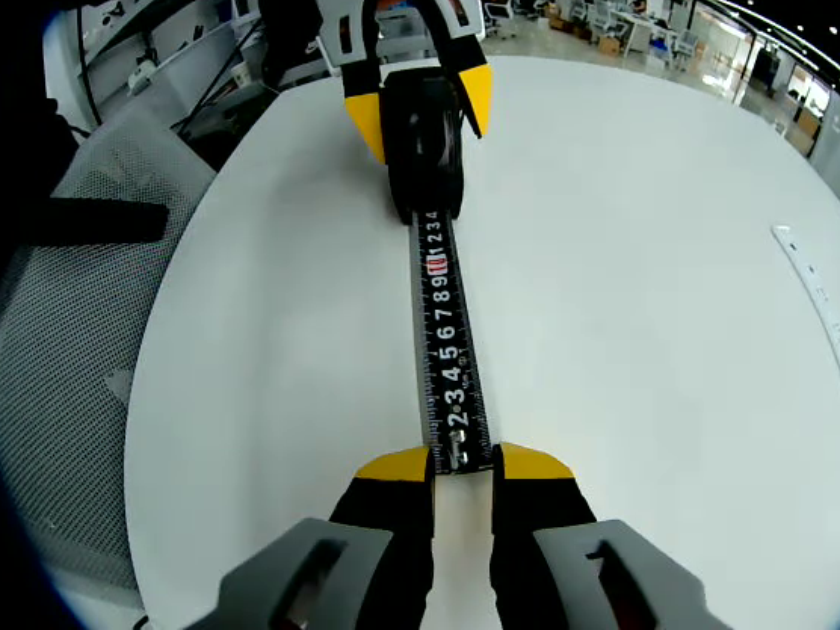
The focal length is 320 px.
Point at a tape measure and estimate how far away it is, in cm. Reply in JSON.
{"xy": [458, 440], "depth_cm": 11.5}
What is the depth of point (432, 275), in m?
0.16
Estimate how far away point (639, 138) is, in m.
0.28
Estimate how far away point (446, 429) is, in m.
0.12
